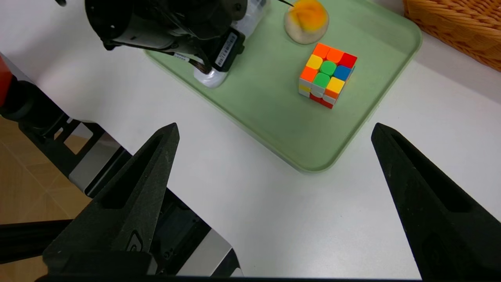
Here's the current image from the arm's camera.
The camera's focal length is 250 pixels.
Given the location of the tray near (307, 131), what camera-frame translation (left/right, up/down, forward/back) would bring the multicoloured cube near (329, 67) to it?
Options: left by 0.8 in, up by 3.1 in, forward by 1.8 in | left by 0.8 in, down by 3.1 in, forward by 1.8 in
=> left by 0.8 in, down by 3.1 in, forward by 1.8 in
Is the multicoloured cube near (329, 67) too wide for fingers limited to a 3 in opening?
Options: Yes | No
=> No
